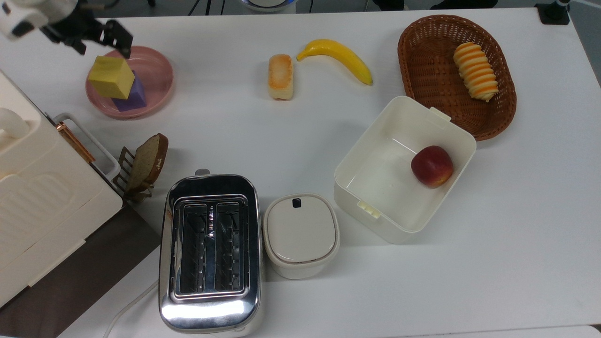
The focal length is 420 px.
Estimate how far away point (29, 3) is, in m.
0.592
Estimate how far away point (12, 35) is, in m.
0.621
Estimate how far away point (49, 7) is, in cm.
60.9
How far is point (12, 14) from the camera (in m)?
0.605
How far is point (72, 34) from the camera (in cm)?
68.4
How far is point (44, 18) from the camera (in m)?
0.623
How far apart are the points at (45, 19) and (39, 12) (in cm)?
1.8
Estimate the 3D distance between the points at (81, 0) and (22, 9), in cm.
9.6
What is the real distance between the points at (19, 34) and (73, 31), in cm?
7.7
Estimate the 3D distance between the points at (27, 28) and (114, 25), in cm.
13.0
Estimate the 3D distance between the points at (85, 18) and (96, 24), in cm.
3.0
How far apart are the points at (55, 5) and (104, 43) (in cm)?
13.0
